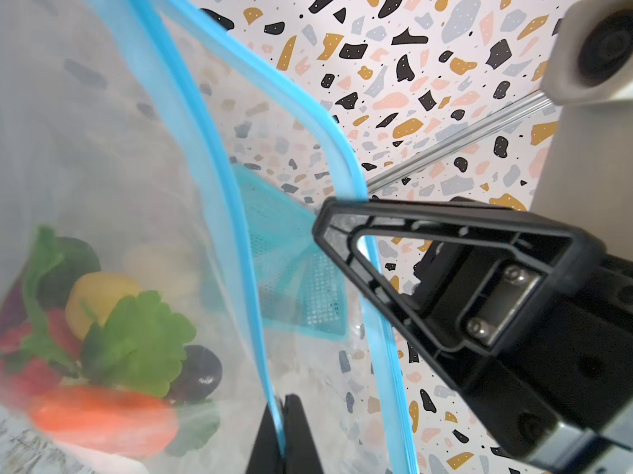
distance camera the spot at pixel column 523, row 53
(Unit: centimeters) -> 59.1 cm
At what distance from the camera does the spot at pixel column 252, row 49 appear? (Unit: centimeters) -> 45.1 cm
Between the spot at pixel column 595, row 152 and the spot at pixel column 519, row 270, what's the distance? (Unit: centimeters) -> 5.5 cm
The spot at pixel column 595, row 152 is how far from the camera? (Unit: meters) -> 0.123 m
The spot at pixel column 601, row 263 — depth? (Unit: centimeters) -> 11.1 cm
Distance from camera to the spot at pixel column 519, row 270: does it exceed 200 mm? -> No
